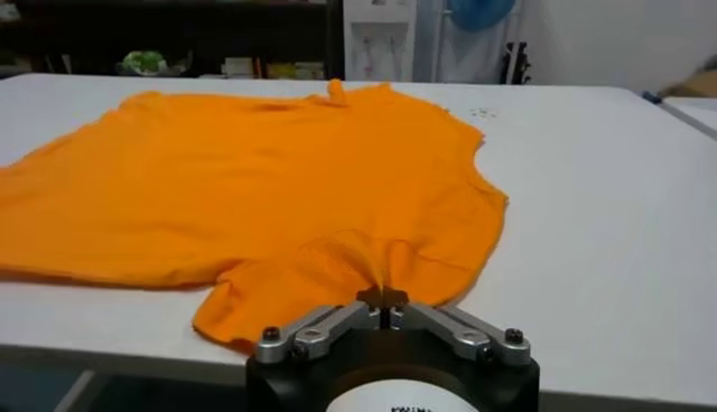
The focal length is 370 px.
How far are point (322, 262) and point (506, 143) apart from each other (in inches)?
12.64

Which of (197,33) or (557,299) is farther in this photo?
(197,33)

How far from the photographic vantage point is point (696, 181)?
38.6 centimetres

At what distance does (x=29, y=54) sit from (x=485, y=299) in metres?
2.785

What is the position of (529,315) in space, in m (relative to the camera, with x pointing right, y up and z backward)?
(0.111, -0.072, -0.243)

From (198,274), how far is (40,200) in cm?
21.8

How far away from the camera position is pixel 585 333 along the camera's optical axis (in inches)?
9.11

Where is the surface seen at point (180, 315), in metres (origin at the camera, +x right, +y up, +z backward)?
(-0.122, -0.072, -0.244)

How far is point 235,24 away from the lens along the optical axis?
1.895 metres

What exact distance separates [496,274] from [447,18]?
5.890 ft

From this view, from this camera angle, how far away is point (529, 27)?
1.776 m

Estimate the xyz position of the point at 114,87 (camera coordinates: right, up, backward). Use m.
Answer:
(-0.465, 0.225, -0.682)

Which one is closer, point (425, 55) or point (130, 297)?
point (130, 297)

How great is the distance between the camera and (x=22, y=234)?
0.314 meters

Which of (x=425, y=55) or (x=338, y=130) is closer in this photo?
(x=338, y=130)

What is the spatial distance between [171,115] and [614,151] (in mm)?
600

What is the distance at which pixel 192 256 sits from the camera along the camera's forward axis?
285 millimetres

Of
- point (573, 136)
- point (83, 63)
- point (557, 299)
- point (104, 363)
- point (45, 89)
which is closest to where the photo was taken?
point (104, 363)

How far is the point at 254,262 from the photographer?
0.277 metres

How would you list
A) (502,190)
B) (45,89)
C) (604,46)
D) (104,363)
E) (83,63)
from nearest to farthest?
1. (104,363)
2. (502,190)
3. (45,89)
4. (604,46)
5. (83,63)

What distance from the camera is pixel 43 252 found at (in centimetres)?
29.3

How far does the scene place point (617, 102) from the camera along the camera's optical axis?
59.9cm

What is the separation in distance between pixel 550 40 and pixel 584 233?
1.855 metres
